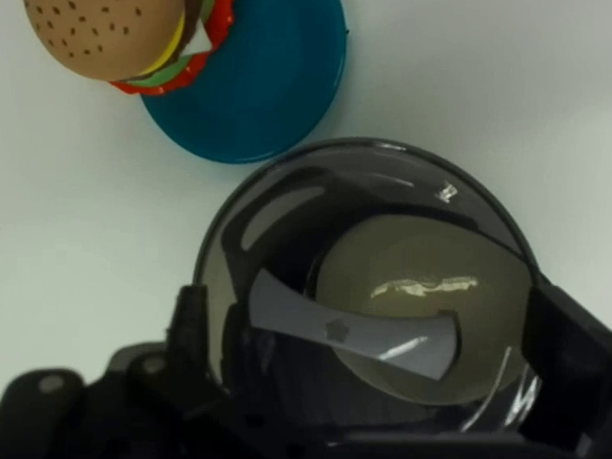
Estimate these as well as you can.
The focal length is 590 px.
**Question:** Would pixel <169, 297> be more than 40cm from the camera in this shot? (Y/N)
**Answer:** N

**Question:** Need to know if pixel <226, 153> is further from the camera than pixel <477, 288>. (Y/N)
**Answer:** Y

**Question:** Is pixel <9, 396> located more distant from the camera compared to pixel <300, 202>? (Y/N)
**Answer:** N

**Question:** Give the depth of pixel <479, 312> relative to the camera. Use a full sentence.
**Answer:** Pixel <479, 312> appears at a camera distance of 18.0cm.

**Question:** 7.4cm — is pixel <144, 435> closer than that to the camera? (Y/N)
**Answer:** N

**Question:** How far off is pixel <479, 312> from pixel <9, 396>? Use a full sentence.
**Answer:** Between pixel <9, 396> and pixel <479, 312>, the distance is 13.1cm.

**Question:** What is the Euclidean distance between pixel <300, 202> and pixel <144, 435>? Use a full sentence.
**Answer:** The vector from pixel <300, 202> to pixel <144, 435> has a length of 9.5cm.

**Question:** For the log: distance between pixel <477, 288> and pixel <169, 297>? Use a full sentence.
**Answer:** The straight-line distance between pixel <477, 288> and pixel <169, 297> is 16.4cm.

